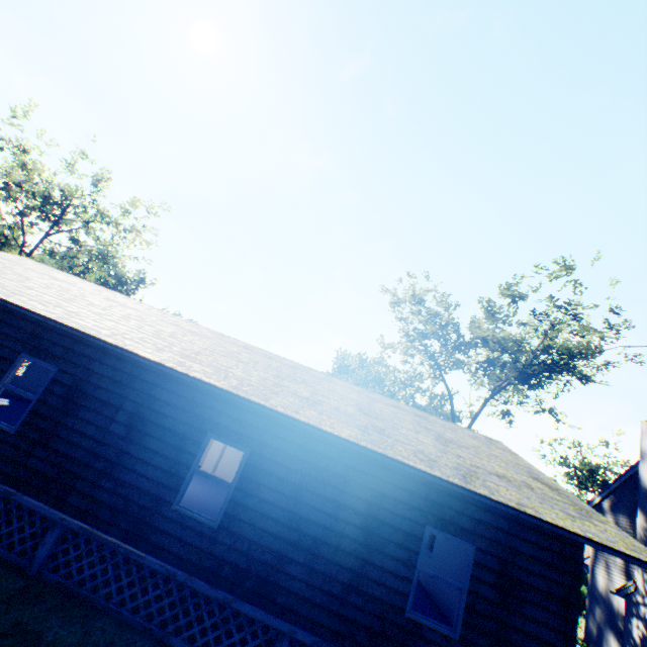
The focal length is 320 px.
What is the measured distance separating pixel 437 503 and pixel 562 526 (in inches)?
84.4

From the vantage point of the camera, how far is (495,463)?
8.32 metres

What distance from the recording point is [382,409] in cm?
985

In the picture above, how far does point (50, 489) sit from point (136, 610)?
3024mm

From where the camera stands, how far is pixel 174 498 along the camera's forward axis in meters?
6.75

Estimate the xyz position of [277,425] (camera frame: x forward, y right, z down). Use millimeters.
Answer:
(7297, -1038, 2292)

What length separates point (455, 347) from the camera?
26.7 m

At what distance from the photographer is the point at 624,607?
52.7 feet

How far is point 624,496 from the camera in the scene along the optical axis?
1872 cm

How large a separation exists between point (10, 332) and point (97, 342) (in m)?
3.34

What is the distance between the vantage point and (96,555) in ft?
21.2

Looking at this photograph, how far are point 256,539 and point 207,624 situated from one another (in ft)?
5.30

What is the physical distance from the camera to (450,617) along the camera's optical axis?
32.2 ft

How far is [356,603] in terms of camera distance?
6.19 meters

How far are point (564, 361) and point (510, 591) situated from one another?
26.0 metres

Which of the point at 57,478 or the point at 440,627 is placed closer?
the point at 440,627

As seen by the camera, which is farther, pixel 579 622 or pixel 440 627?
pixel 579 622

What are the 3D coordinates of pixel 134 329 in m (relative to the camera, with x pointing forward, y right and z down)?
(8.45, -4.92, 0.15)

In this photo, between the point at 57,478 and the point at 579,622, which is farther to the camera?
the point at 579,622

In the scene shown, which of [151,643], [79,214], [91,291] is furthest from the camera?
[79,214]

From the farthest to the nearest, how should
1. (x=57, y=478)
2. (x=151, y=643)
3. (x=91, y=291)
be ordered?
(x=91, y=291)
(x=57, y=478)
(x=151, y=643)

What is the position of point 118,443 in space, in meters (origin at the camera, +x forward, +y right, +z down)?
(7.11, -4.50, 2.63)

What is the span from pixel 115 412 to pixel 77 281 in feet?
28.1
